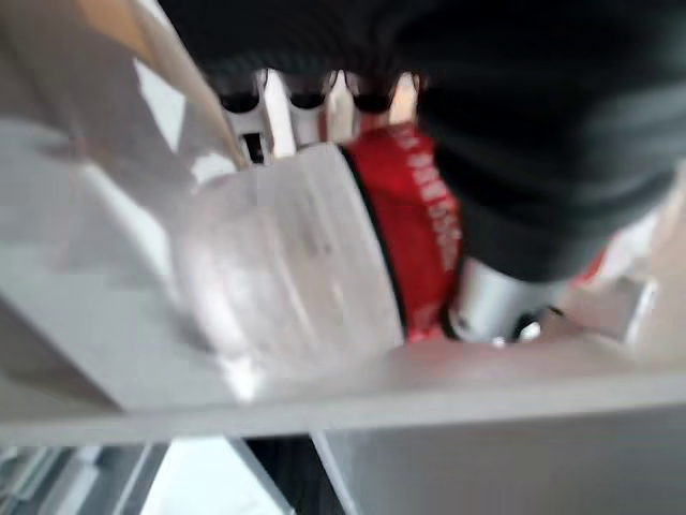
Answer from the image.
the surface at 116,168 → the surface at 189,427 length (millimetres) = 88
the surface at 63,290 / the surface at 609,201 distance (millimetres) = 137
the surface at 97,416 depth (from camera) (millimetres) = 117
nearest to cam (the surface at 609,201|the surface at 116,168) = surface at 609,201
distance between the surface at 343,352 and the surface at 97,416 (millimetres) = 92
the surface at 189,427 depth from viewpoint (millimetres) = 117
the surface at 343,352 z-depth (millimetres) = 100
